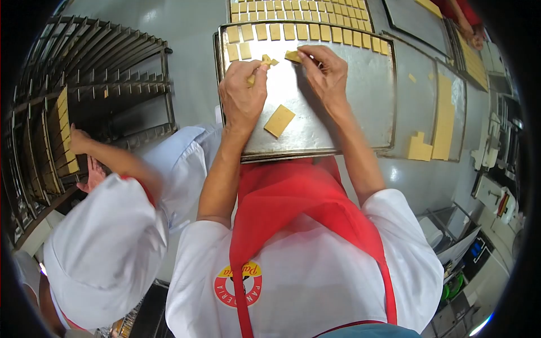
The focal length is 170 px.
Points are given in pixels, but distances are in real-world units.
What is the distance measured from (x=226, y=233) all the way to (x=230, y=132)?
180 millimetres

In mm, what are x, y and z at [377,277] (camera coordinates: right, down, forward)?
(140, 129, 154)

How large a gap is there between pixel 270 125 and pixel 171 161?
30.2 centimetres

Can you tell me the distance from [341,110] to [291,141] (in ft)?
0.469

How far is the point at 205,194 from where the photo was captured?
35.2cm

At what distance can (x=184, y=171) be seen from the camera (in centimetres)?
47.8

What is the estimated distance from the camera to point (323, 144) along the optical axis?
1.324 feet

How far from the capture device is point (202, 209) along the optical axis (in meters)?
0.354

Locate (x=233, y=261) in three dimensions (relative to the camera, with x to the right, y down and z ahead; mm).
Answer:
(-44, 120, 217)

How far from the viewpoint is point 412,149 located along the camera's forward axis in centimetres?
46.5

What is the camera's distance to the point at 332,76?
0.784 feet

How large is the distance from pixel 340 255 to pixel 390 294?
92mm

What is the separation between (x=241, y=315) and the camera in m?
0.147

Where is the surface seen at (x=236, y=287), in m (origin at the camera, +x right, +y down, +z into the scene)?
(-0.034, 0.140, 0.180)

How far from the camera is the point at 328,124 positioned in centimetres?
38.5

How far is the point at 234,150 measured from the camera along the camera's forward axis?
0.309 metres
